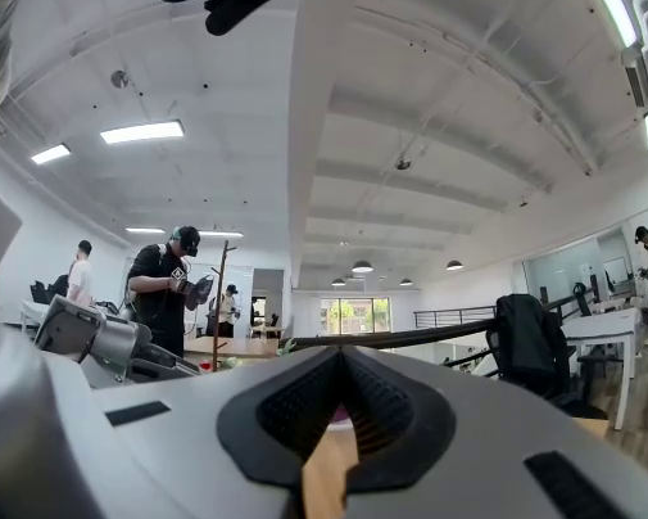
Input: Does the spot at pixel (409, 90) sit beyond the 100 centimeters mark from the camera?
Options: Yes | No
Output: Yes
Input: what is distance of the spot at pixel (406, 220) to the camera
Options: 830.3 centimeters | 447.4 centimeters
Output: 447.4 centimeters
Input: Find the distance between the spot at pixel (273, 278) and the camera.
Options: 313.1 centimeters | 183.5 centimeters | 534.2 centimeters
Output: 534.2 centimeters
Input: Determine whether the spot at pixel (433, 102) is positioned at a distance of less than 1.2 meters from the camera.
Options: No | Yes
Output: No
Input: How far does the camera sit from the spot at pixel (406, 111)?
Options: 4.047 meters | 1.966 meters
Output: 1.966 meters
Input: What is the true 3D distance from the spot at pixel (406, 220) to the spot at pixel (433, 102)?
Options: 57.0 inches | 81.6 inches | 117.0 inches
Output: 117.0 inches
